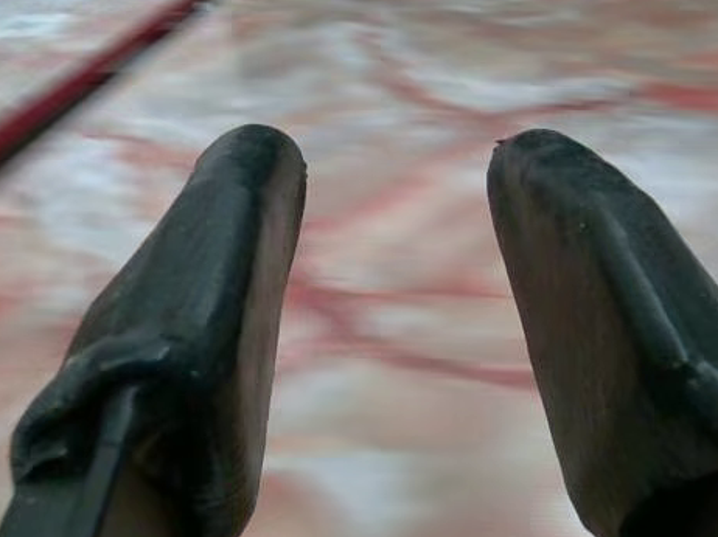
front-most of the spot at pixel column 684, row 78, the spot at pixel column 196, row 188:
The spot at pixel column 196, row 188.
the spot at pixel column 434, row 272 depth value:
10 inches.
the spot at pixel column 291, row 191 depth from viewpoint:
4 inches.
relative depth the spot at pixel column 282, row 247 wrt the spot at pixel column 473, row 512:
-3 inches.
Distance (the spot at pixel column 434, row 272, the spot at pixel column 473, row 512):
4 inches.
